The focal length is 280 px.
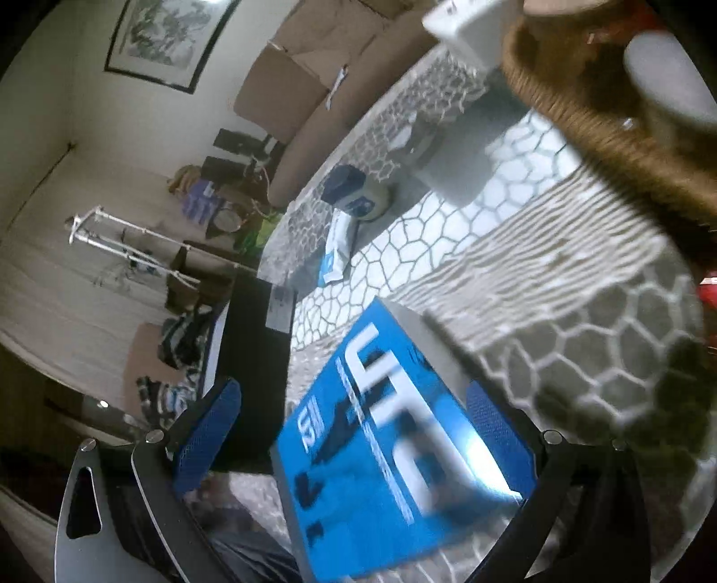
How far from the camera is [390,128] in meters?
0.42

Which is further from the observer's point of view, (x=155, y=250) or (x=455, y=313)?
(x=155, y=250)

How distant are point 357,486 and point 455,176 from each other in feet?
0.81

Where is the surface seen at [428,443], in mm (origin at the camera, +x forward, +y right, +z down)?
(125, 40, 76)

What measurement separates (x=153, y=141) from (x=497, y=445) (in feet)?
8.91

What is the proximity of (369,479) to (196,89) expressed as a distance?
2.30 meters

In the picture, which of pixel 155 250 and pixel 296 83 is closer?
pixel 296 83

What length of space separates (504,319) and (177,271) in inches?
62.01

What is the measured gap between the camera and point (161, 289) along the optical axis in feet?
5.19

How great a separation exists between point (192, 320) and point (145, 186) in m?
1.59

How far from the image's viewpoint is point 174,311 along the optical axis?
1592mm

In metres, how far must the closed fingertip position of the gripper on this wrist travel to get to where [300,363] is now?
0.30

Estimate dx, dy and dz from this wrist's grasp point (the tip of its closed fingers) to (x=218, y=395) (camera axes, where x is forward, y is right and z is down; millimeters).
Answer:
(-22, -61, 7)

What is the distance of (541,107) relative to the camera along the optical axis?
10.3cm

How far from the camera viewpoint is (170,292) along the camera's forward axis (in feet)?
4.92

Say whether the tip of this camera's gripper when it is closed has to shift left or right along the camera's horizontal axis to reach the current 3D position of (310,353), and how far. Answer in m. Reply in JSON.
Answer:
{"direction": "left", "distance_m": 0.061}

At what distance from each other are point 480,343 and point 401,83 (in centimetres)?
56.8

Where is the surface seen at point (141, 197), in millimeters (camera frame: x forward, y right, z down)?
(1725, -1795, -850)

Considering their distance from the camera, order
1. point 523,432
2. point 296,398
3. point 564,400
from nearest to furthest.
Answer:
point 523,432 < point 564,400 < point 296,398

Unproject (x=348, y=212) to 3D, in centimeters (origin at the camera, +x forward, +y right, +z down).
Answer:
(33.8, -0.5, -10.8)

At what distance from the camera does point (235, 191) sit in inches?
75.77

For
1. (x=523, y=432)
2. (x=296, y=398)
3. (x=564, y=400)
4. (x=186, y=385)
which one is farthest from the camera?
(x=186, y=385)

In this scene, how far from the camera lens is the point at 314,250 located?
1.702 ft

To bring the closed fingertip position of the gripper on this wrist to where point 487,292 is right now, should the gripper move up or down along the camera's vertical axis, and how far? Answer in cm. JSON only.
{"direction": "up", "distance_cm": 4.0}

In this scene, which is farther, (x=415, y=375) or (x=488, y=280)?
(x=488, y=280)

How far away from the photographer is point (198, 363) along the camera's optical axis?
3.897ft

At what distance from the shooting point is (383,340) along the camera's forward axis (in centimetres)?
18.4
